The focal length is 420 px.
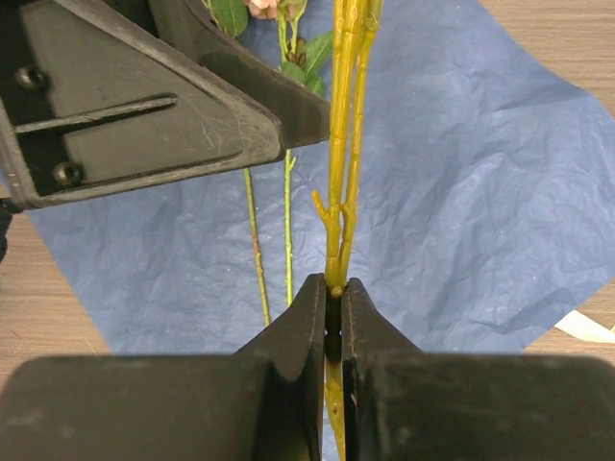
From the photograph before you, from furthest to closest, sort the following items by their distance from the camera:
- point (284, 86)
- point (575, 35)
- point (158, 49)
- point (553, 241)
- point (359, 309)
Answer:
point (575, 35) → point (553, 241) → point (284, 86) → point (158, 49) → point (359, 309)

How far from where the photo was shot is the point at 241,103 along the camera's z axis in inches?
4.91

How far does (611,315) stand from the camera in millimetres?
383

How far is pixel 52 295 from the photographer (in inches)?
17.92

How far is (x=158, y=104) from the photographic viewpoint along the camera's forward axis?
13.0 centimetres

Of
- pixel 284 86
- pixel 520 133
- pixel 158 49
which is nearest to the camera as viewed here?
pixel 158 49

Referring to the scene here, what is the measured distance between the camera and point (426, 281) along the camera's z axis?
1.323 ft

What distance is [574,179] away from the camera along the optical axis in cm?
37.3

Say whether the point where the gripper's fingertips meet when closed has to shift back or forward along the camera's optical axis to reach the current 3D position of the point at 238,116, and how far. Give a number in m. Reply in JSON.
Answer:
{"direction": "back", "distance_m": 0.023}

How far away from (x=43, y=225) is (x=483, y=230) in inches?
18.06

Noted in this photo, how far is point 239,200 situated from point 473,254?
0.243 metres

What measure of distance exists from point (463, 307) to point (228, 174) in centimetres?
27.5

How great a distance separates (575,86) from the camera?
1.286 feet

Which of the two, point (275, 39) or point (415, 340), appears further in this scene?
point (275, 39)

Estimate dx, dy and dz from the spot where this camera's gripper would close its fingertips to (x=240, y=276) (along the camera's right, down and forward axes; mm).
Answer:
(-77, 27, 284)

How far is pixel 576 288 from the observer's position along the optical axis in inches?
14.20

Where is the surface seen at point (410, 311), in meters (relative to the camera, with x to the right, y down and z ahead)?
(0.103, 0.081, 0.405)

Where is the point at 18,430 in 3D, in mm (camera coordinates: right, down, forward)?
(-21, 15, 32)

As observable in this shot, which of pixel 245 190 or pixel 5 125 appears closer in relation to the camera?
pixel 5 125

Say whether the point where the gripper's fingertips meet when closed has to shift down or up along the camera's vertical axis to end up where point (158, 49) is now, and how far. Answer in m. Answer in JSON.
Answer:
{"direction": "up", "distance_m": 0.073}

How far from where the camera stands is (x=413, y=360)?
0.033 m

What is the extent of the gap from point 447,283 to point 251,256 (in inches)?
7.84

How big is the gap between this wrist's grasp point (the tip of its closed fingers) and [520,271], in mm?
297

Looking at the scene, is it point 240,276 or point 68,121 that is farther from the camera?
point 240,276

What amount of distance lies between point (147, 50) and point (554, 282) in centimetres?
37.9

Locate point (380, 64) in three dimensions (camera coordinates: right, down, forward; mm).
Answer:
(79, -178, 443)

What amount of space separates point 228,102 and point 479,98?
0.374m
